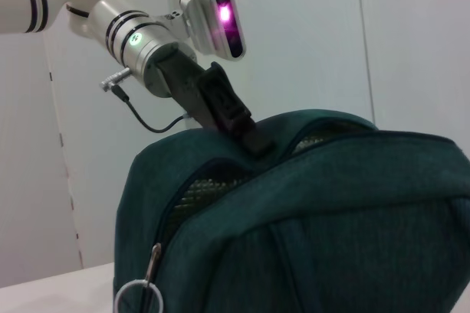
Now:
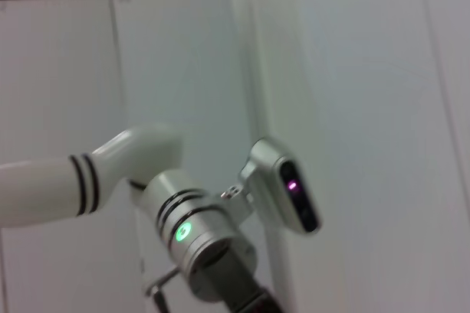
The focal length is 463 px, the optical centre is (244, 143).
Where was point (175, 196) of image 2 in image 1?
[120, 16]
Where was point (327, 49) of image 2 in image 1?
out of view
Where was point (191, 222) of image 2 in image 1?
[140, 32]
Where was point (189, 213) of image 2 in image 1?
[136, 27]
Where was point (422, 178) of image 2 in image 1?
[328, 36]
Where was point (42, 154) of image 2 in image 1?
out of view
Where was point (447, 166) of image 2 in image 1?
[350, 22]
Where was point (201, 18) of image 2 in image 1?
out of view
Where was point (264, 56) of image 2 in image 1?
out of view
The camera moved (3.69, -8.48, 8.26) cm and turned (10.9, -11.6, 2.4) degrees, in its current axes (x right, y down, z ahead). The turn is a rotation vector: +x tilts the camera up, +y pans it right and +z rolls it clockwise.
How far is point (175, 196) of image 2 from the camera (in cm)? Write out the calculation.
In image 1: (120, 16)
Lens distortion: small
With the camera's turn undone = (120, 16) rotated by (-10.9, 11.6, -2.4) degrees = (216, 113)
Parallax in y = 113 - 196 = -83 px
Pixels from centre = 113 - 143 = -30 px
Depth = (focal length * move down - pixels from centre * move ahead) / parallax = (463 * (-8.48) - (-30) * 8.26) / (-83) = (-3926.24 - (-247.8)) / (-83) = -3678.44 / (-83) = 44.3 cm
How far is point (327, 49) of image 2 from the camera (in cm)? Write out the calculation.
In image 1: out of view, so can't triangulate
Depth by eye: about 81.6 cm
